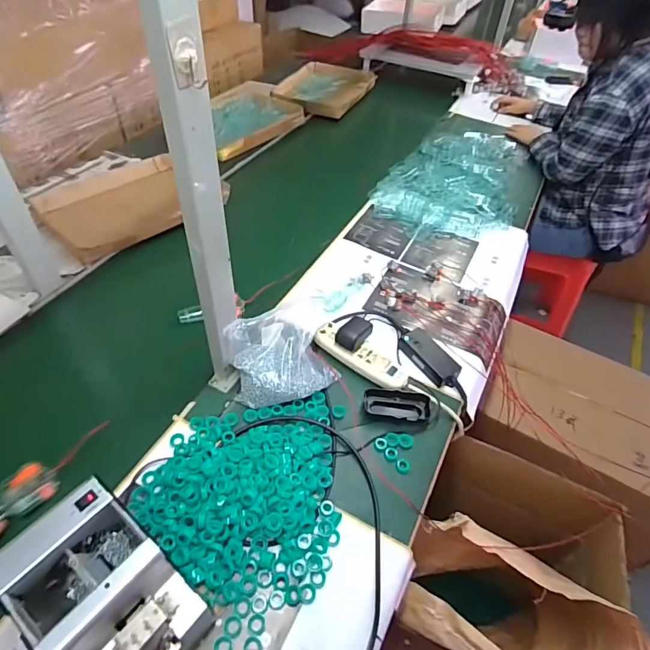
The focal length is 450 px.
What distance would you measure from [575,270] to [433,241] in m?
0.775

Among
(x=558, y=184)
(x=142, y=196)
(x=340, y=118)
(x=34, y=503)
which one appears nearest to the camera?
(x=34, y=503)

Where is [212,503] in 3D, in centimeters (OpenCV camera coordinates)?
(-15.2, 24.1, 60.5)

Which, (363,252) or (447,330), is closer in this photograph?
(447,330)

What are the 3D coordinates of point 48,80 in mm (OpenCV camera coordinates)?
(-764, -676, 1237)

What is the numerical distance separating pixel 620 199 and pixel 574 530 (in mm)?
982

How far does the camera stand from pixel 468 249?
108.7cm

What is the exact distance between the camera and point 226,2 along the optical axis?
1838 mm

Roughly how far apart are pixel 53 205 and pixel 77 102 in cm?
44.6

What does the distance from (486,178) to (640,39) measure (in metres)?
0.536

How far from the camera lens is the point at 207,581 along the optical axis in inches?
21.97

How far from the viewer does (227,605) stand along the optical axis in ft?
1.809

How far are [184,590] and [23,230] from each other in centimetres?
69.6

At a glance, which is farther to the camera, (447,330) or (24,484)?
(447,330)

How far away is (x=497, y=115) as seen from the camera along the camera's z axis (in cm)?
168.6

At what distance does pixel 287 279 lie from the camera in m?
0.976

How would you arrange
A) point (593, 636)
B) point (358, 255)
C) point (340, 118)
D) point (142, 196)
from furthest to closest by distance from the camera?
1. point (340, 118)
2. point (142, 196)
3. point (358, 255)
4. point (593, 636)

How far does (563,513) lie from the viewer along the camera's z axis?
37.36 inches

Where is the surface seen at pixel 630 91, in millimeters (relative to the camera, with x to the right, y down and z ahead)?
(778, -594, 1138)

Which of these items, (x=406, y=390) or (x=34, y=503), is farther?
(x=406, y=390)

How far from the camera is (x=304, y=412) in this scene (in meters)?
0.744

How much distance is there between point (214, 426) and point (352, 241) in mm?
565

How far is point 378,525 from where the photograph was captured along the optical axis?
634 millimetres
